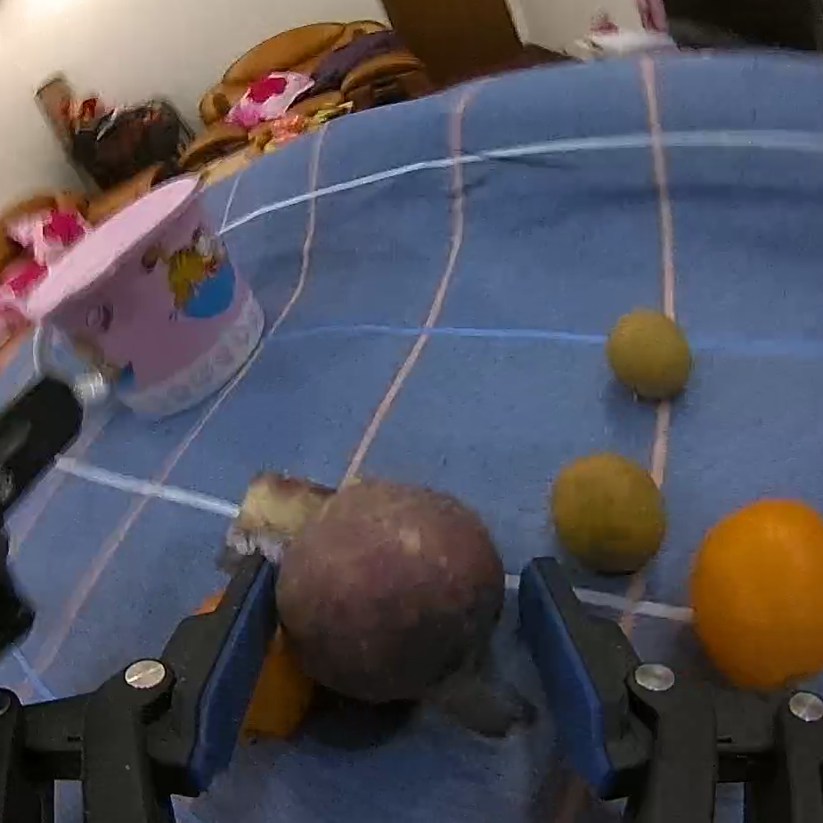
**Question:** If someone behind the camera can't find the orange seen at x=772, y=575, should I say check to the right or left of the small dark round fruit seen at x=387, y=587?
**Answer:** right

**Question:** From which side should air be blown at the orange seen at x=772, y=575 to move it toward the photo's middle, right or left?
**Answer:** right

